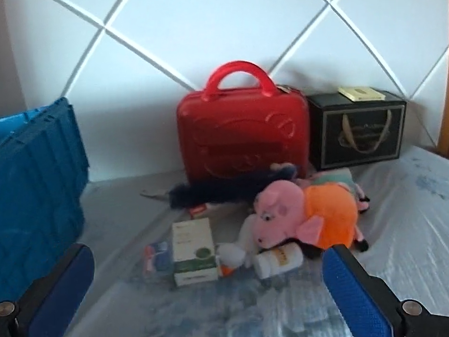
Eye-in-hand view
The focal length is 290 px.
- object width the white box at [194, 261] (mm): 75
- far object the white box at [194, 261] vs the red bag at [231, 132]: red bag
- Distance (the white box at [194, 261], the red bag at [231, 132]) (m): 0.28
